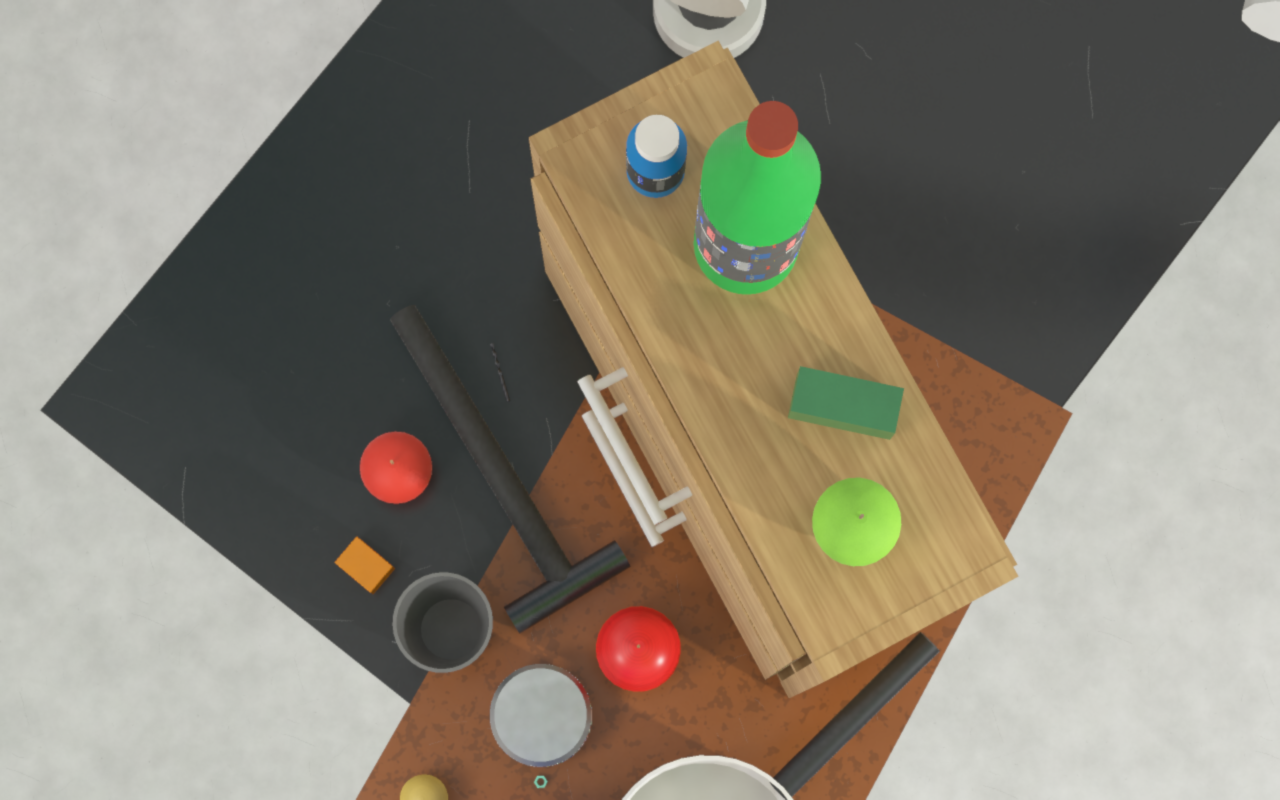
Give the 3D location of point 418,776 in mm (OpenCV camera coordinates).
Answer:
(-184, 313, 1896)

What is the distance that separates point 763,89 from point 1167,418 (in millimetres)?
1089

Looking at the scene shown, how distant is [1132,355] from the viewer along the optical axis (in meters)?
2.919

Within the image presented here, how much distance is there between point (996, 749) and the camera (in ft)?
9.309

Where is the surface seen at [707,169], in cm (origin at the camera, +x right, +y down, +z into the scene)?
(4.3, -14.7, 145.2)

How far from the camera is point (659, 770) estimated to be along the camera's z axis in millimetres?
1830

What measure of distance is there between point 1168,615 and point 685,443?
140.3cm

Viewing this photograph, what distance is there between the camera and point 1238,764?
2.836m

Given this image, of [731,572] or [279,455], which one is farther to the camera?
[279,455]

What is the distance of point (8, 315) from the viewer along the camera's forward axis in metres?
2.919

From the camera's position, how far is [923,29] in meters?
2.033

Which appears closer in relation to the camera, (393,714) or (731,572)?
(731,572)

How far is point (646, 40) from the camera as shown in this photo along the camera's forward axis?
6.660 ft

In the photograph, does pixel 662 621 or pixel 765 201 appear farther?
pixel 662 621

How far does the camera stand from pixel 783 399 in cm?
162.4

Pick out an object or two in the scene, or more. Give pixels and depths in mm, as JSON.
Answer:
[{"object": "block", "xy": [364, 565], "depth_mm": 1930}, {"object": "cup", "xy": [442, 622], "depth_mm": 1939}]

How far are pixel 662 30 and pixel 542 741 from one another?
2.055 ft

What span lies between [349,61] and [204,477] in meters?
0.390
